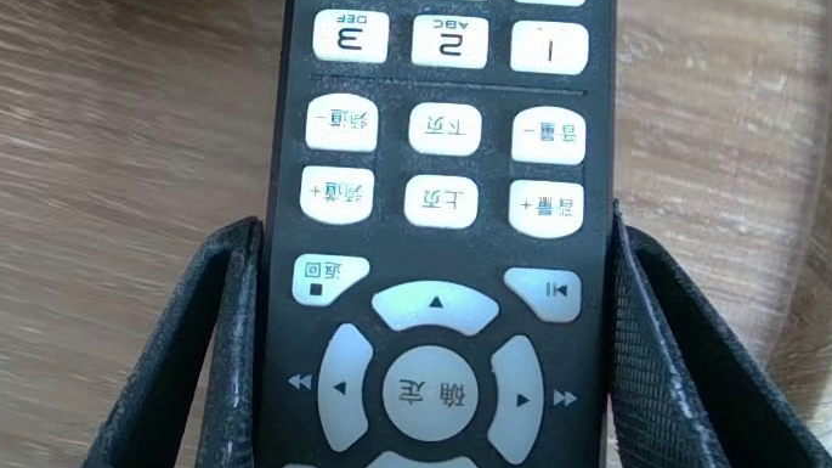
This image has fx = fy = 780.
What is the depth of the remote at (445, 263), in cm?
9.5
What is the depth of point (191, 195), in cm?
16.1
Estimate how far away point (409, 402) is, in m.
0.09
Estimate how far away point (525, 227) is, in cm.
9.6
